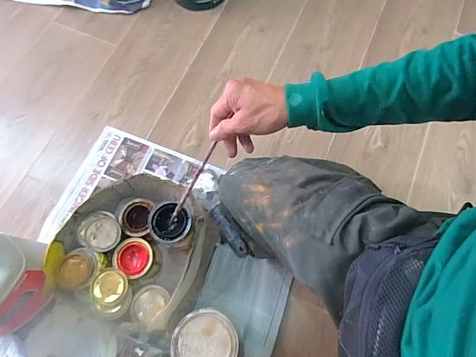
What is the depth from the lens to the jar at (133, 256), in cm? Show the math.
Edges: (112, 259), (154, 259)
True size across the line of sight ≈ 8.2 cm
Size in pixels = 154 − 112 = 42 px
Focal length ≈ 340 px
Distance from the camera = focal length × true size ÷ size in pixels = 340 × 8.2 ÷ 42 = 66.4 cm
